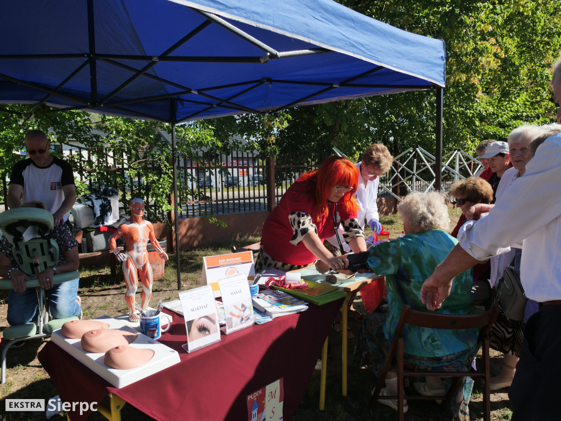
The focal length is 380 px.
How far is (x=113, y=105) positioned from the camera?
12.0 ft

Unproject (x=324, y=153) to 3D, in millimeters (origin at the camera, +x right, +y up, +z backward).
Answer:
(1129, 1470, -9812)

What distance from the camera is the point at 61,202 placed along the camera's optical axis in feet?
11.8

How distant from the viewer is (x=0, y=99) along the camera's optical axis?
13.3 feet

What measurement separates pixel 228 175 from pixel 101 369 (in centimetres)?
664

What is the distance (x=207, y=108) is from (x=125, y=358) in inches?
146

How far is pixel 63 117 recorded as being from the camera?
537cm

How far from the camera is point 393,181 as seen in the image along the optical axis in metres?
12.2

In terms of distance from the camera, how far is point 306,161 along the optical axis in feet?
31.2

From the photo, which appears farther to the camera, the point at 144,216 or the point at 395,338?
the point at 144,216

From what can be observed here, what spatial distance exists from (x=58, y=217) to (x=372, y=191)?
3.13m

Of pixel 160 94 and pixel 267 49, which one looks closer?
pixel 267 49

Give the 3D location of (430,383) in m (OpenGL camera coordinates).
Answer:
(0.99, -1.14, -2.49)

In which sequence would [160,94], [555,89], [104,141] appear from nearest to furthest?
1. [555,89]
2. [160,94]
3. [104,141]

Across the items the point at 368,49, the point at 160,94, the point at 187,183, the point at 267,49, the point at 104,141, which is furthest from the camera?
the point at 187,183

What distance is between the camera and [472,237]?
1312 mm

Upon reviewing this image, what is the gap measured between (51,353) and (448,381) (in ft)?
7.70

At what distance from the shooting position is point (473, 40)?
888 cm

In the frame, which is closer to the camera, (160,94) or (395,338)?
(395,338)

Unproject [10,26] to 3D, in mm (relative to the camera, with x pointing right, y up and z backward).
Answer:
(-1987, 1353, -2787)

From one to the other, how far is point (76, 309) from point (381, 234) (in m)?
2.90

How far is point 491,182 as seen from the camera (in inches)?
156

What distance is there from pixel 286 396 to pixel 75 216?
4.32 meters
